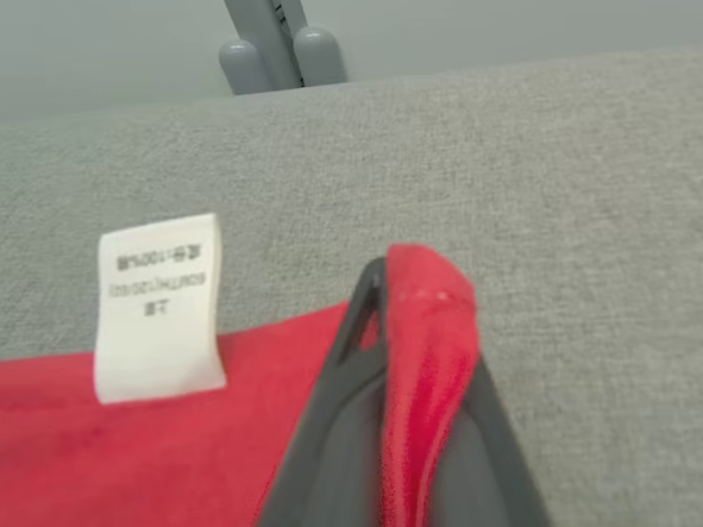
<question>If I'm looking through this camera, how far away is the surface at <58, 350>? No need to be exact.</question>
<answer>16 cm</answer>
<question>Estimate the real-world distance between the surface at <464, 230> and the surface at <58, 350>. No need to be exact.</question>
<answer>11 cm</answer>
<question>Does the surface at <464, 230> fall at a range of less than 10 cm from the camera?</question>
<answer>nope</answer>
